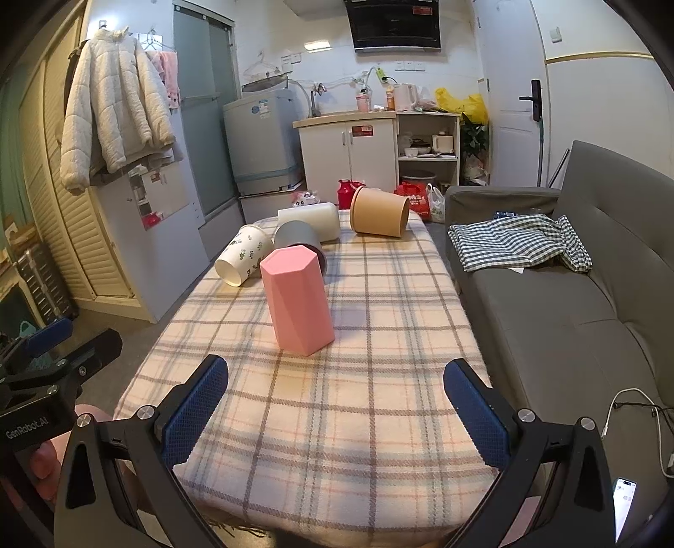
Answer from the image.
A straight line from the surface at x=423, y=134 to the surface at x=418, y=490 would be 2184 millimeters long.
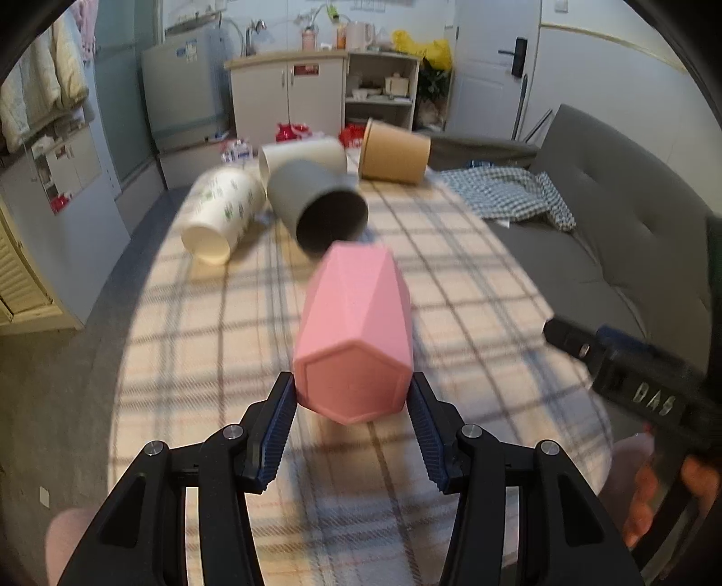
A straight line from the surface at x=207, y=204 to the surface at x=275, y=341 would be 142 millimeters long.
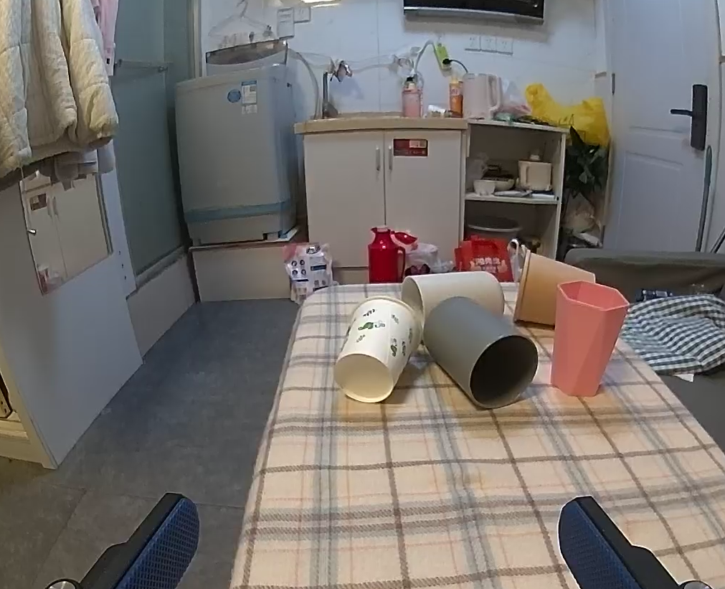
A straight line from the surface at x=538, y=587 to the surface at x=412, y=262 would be 1626 millimeters long.
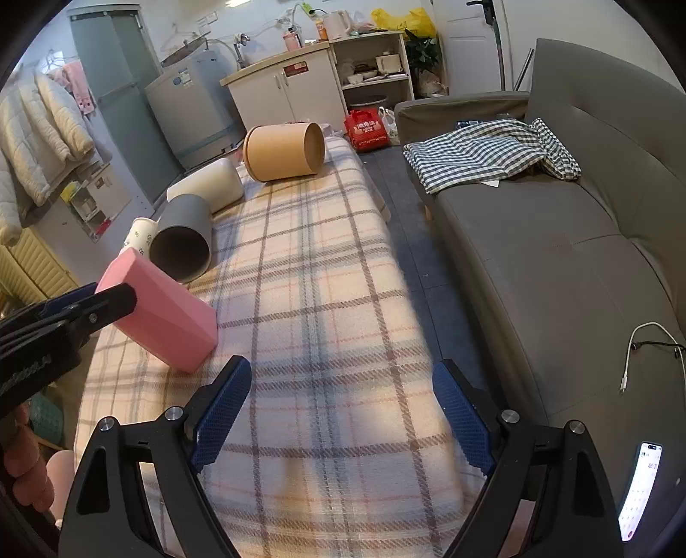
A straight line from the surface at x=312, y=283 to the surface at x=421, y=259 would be 711 millimeters long.
